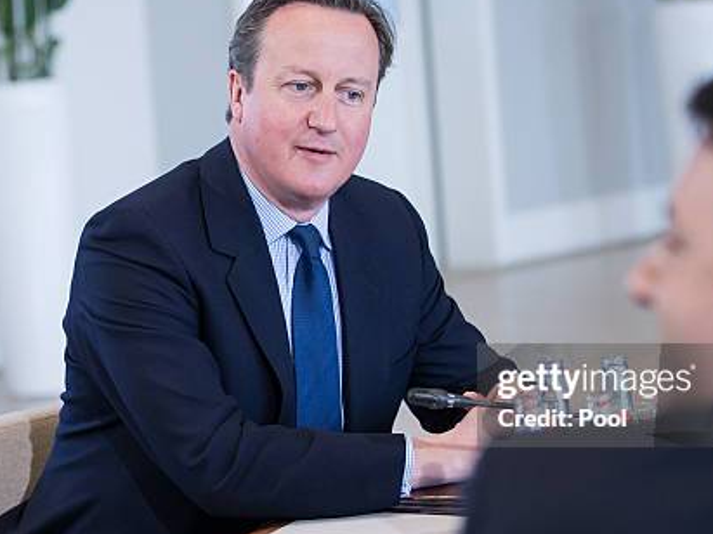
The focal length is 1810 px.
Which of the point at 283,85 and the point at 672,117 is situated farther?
the point at 672,117

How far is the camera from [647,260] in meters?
1.09

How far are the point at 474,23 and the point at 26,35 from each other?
2.83 m

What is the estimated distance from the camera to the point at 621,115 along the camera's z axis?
30.7ft

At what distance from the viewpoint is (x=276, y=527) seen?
2056mm

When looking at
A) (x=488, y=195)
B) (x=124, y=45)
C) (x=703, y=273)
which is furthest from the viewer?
(x=488, y=195)

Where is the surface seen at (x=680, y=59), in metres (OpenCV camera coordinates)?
(1.53, -0.98, 8.49)

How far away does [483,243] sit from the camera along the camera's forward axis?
28.2ft

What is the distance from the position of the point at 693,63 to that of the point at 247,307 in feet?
21.2

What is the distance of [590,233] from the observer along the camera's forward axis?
918 cm

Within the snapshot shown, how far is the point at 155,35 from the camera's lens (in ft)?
23.8

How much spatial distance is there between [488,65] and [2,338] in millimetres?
3147

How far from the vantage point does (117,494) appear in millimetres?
2272

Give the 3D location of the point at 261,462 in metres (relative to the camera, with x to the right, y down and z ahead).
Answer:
(-0.11, 0.23, 2.10)

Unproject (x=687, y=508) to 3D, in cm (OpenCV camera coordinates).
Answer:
(19, 14, 103)

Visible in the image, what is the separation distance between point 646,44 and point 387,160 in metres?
1.82

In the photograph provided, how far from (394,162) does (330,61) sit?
6.07m

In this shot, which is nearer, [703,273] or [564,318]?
[703,273]

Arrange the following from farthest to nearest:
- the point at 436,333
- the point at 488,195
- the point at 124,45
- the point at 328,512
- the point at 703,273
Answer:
1. the point at 488,195
2. the point at 124,45
3. the point at 436,333
4. the point at 328,512
5. the point at 703,273

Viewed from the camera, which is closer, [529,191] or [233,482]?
[233,482]

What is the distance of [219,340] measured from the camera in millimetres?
2278

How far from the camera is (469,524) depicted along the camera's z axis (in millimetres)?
1106

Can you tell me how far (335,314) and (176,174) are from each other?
0.28 m
